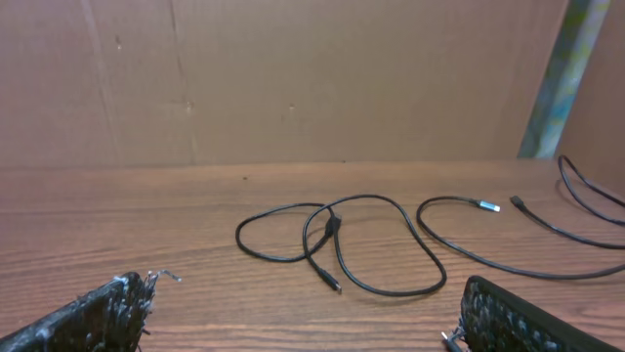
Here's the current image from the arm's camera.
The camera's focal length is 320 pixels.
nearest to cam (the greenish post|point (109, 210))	point (109, 210)
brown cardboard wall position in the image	(322, 78)
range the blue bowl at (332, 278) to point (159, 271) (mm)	no blue bowl visible
